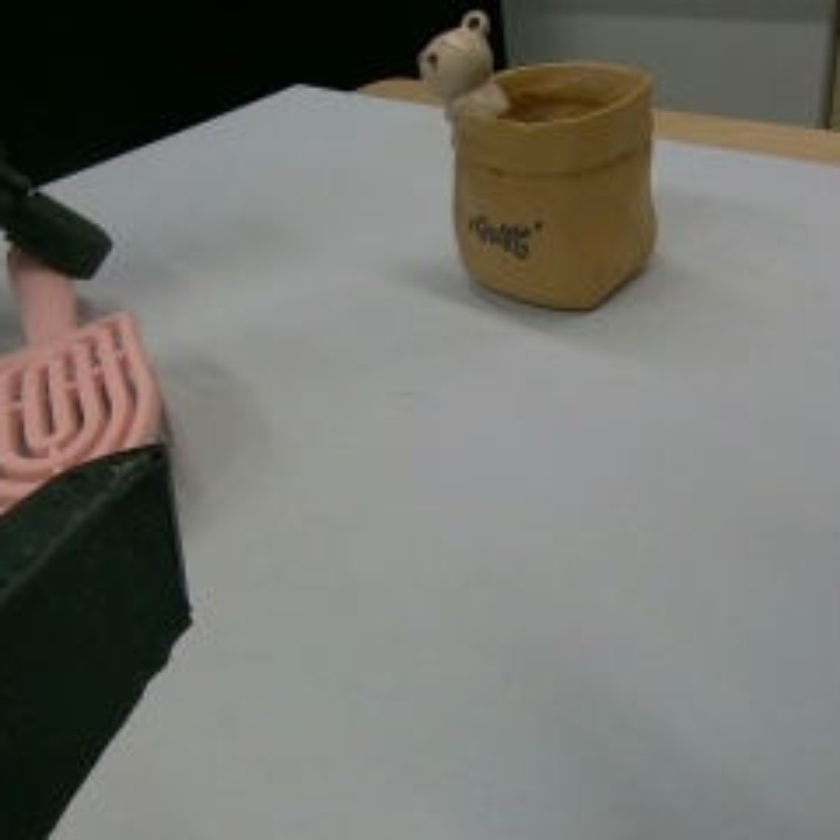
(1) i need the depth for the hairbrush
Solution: ~10.3 inches
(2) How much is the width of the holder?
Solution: ~2.9 inches
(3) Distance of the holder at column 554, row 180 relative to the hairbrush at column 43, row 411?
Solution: ~7.7 inches
